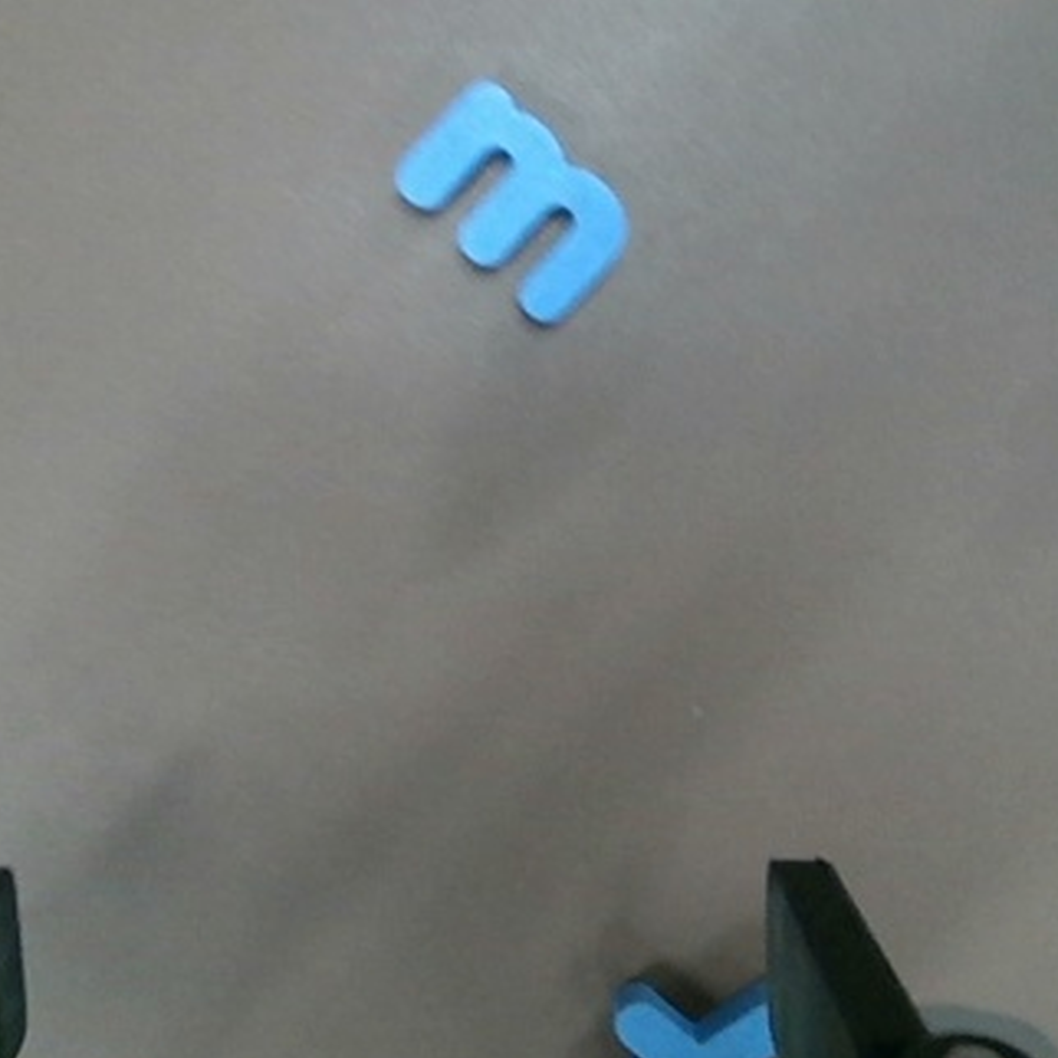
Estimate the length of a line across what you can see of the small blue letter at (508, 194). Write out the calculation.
Actual span: about 3.7 cm
Edge pixels: (435, 125), (600, 281)
Apparent span = sqrt((600 - 435)^2 + (281 - 125)^2) = 227 px
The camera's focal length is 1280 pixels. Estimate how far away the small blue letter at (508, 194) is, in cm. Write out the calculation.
Distance = focal length * actual span / apparent span = 1280 * 3.7 / 227 = 20.9 cm
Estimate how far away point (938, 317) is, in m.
0.212
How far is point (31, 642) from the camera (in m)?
0.225
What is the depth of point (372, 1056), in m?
0.229
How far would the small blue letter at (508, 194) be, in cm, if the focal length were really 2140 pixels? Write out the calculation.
Distance = focal length * actual span / apparent span = 2140 * 3.7 / 227 = 34.9 cm
